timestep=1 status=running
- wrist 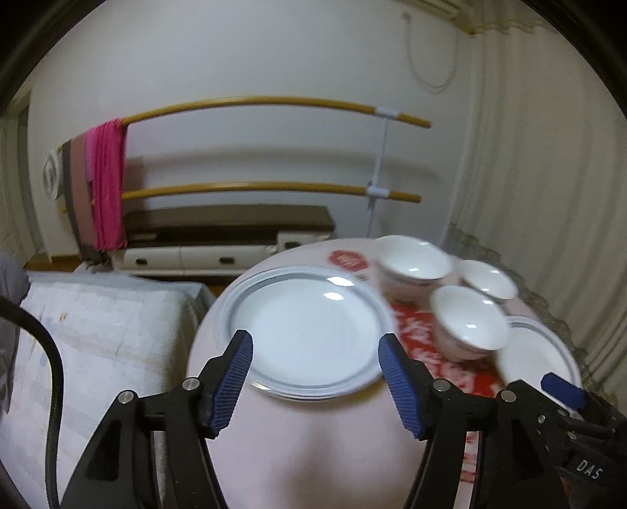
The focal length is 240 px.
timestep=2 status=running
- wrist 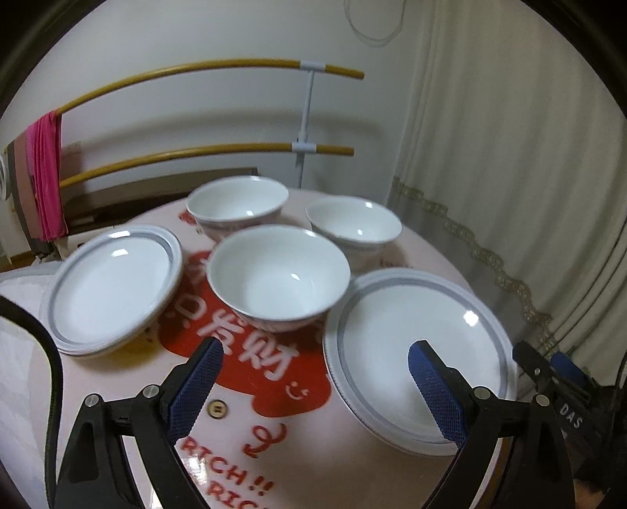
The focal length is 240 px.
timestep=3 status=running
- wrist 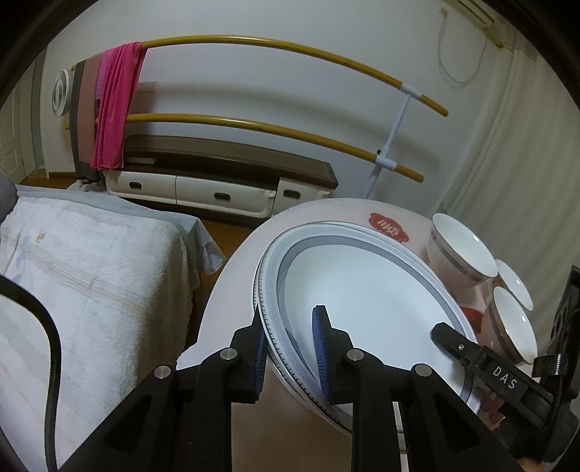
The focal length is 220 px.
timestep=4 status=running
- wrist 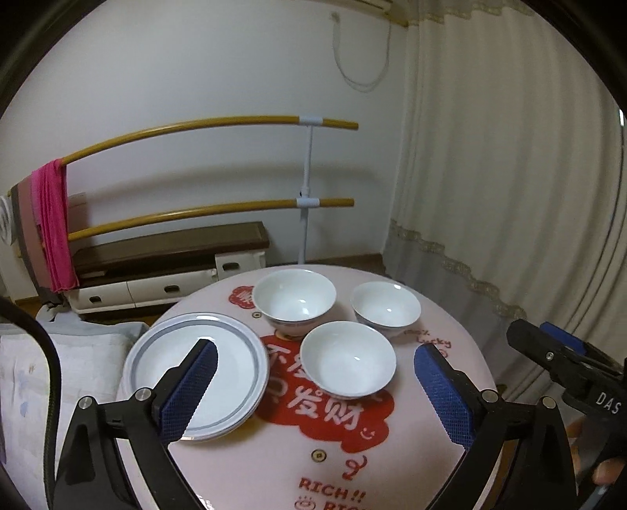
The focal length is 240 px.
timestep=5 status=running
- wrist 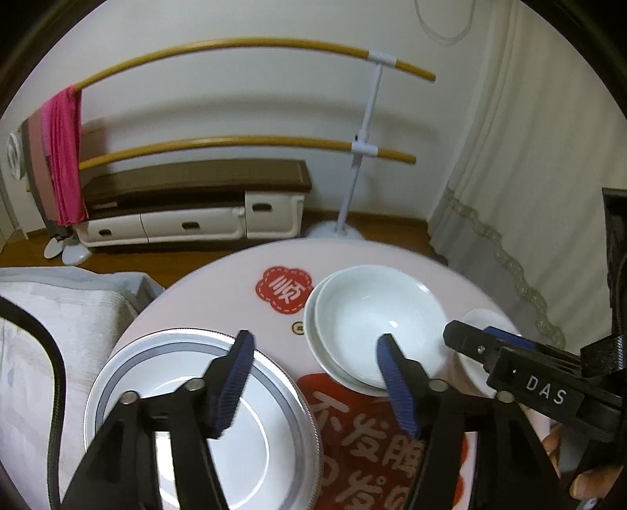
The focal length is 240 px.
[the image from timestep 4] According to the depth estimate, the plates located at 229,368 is 1.0 ft from the camera.
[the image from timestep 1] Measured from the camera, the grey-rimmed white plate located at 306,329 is 0.9 ft away.
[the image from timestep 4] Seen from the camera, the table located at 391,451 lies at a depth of 0.7 ft.
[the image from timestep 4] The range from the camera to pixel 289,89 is 4.2 ft.
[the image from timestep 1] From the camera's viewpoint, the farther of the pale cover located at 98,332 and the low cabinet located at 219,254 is the low cabinet.
